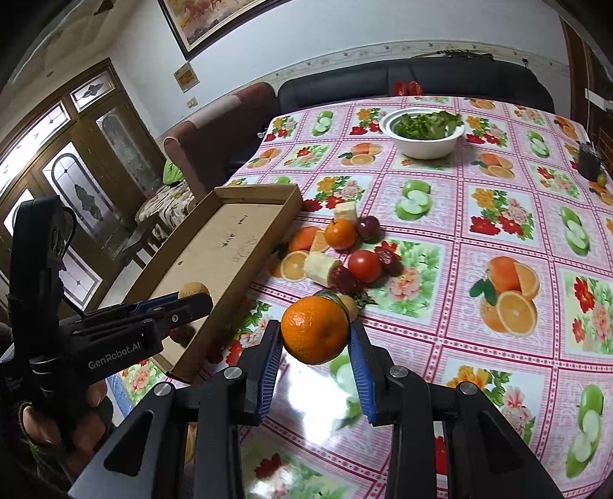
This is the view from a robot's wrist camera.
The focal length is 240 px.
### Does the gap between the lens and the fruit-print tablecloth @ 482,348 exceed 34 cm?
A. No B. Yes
A

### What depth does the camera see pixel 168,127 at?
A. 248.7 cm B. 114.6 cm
A

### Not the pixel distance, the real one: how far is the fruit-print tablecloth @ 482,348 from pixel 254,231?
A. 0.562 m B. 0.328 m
B

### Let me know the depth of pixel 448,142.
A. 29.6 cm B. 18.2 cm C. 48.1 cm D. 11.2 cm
A

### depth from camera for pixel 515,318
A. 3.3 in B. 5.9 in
B

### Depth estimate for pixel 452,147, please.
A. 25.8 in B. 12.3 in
B

